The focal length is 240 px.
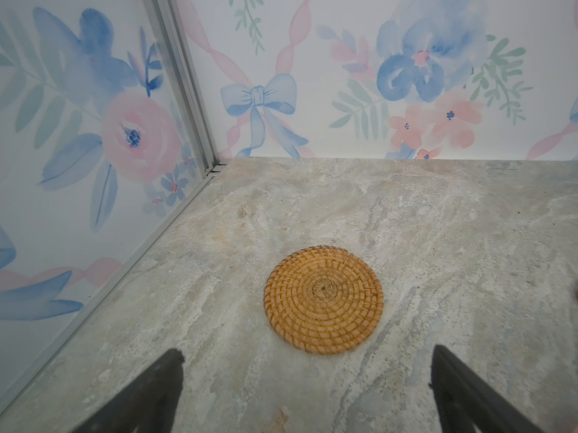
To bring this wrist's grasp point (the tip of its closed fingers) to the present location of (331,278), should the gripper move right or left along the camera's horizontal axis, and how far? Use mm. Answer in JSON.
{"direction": "right", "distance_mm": 34}

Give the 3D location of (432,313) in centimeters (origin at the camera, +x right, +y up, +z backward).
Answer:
(11.9, -7.5, -19.2)

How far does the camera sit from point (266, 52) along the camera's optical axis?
397mm

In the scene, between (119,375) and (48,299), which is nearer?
(119,375)

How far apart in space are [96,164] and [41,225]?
0.285 feet

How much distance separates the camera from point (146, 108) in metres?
0.38

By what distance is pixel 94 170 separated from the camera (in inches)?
12.24

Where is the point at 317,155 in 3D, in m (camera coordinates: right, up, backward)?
(0.056, 0.109, -0.465)

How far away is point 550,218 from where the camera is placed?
0.844ft

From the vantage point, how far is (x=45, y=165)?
26.5 cm

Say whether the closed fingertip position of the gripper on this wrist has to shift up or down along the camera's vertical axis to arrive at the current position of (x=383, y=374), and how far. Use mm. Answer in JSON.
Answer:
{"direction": "down", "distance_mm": 52}

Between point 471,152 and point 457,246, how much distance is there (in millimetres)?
247

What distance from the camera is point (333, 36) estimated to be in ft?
1.20

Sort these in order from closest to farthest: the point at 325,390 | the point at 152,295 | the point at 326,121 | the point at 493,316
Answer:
the point at 325,390 → the point at 493,316 → the point at 152,295 → the point at 326,121

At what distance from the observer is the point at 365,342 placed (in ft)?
0.60

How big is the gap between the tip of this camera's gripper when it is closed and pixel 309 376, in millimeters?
94

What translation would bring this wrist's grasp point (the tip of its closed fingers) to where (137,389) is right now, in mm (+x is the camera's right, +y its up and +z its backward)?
(-51, 3, 19)

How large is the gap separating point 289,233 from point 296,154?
0.23 m

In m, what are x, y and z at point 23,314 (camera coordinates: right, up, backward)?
(-0.257, -0.089, -0.250)

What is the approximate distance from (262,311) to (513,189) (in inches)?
13.75

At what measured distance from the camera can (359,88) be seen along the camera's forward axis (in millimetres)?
392

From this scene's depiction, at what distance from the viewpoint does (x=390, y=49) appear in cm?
35.6

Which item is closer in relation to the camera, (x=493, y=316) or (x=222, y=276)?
(x=493, y=316)

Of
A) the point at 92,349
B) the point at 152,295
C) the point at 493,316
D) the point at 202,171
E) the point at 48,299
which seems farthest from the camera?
the point at 202,171

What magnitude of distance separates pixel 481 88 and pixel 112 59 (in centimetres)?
51.6

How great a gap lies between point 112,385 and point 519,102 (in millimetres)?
578

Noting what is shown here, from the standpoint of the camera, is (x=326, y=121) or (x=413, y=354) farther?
(x=326, y=121)
